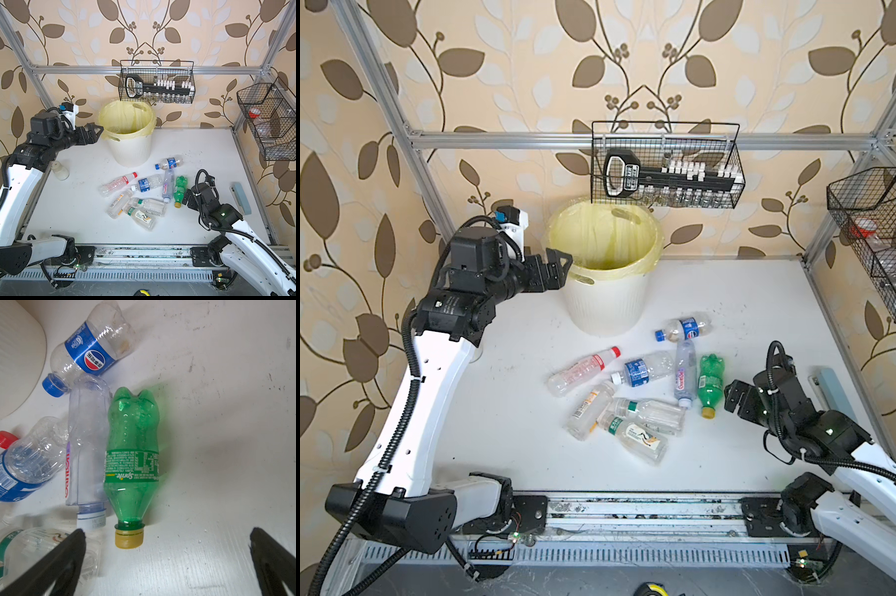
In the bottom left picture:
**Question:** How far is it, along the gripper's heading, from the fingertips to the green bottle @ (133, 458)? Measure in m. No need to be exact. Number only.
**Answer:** 0.08

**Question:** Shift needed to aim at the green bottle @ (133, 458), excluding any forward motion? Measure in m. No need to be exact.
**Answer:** left by 0.03; up by 0.00

